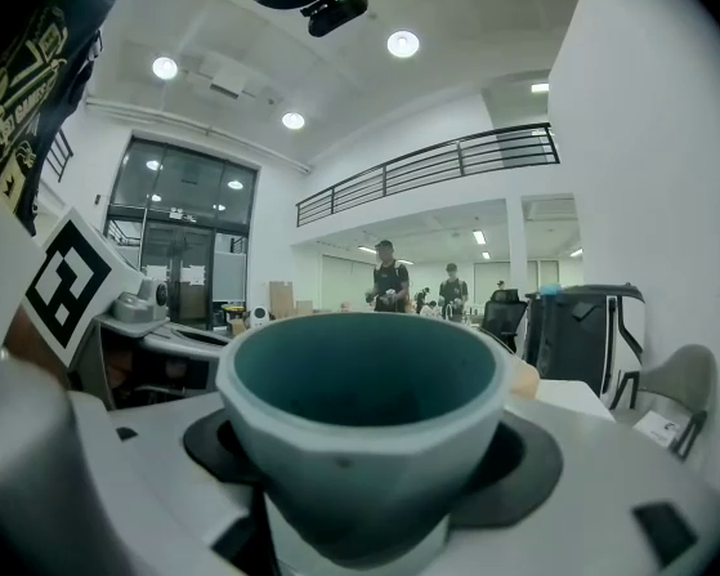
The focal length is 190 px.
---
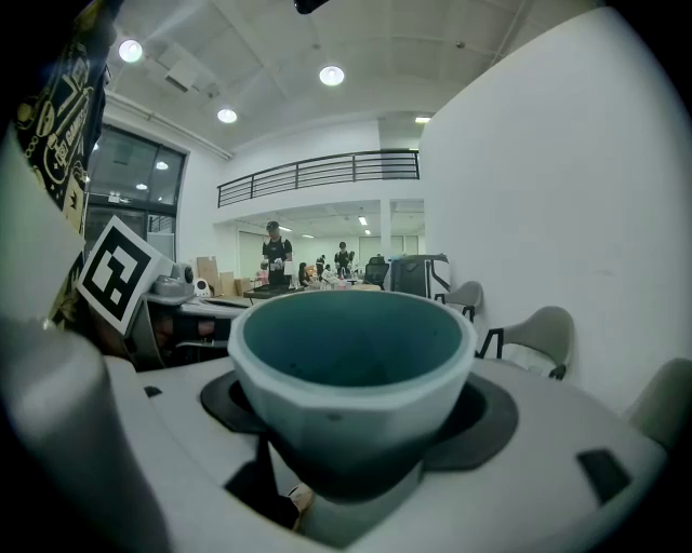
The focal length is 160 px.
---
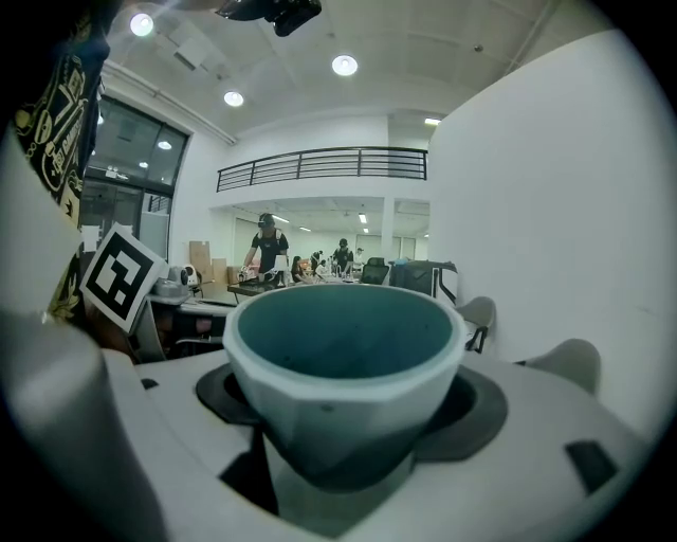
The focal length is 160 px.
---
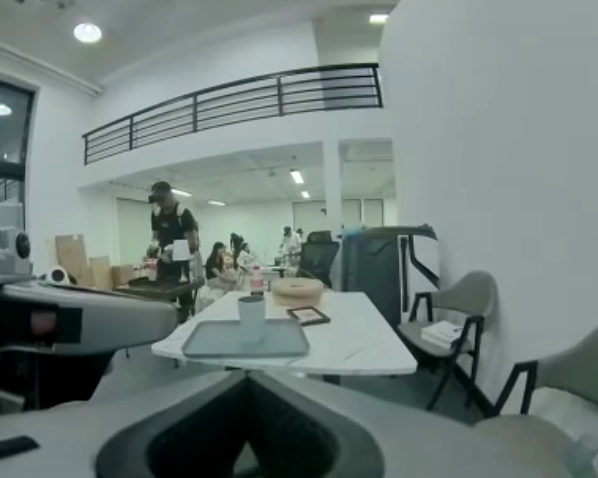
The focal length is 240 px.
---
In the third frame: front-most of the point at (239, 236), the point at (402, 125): The point at (402, 125).
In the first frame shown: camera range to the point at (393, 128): 3.66 m.
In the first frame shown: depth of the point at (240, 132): 3.78 m.
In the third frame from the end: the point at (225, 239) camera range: 5.09 m.
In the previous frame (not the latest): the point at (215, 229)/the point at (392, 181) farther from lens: The point at (215, 229).
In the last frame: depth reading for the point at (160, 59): 3.91 m.
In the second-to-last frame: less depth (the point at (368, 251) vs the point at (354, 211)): The point at (354, 211).
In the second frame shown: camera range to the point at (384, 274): 2.90 m.
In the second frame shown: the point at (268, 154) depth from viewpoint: 4.03 m.
